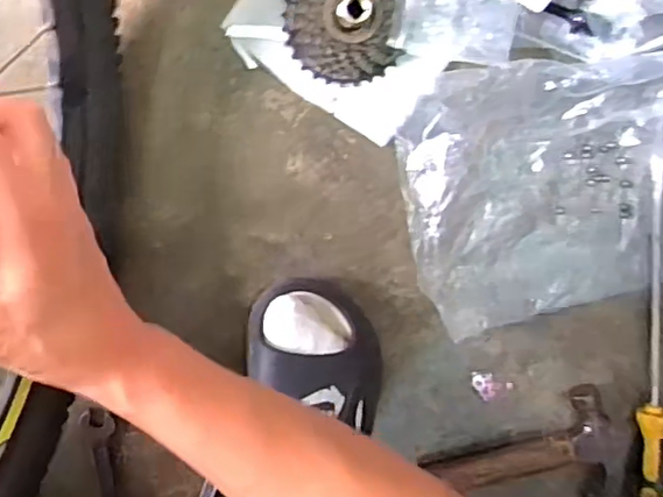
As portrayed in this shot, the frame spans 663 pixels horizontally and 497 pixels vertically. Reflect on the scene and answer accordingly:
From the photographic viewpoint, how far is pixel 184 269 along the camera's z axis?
1.966 feet

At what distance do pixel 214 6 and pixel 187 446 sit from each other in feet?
1.265

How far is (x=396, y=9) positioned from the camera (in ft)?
1.815

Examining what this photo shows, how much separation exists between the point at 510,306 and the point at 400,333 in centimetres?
9.9

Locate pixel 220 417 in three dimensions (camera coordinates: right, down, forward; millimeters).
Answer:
(-56, 83, 332)

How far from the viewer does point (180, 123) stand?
0.581 meters

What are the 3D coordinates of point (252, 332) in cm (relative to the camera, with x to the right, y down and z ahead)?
(-7.2, 7.3, 59.3)

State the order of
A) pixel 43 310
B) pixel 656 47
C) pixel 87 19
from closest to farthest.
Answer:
pixel 43 310 → pixel 87 19 → pixel 656 47

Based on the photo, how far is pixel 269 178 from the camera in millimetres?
598

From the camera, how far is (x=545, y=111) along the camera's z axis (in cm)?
60.0

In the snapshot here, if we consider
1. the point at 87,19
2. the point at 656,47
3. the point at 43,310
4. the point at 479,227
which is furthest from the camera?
the point at 479,227

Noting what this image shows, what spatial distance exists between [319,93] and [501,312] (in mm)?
250

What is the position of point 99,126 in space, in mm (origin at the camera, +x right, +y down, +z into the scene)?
(-193, -102, 536)

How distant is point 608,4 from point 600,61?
1.72 inches

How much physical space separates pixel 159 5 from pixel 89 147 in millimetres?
142

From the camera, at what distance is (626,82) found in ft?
1.851

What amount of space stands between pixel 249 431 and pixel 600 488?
436mm

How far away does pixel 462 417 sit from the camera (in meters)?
0.676

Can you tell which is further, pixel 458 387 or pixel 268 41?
pixel 458 387

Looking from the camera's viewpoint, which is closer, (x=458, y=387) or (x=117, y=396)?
(x=117, y=396)

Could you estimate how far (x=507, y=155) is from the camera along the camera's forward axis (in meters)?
0.608

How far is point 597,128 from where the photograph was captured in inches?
23.71
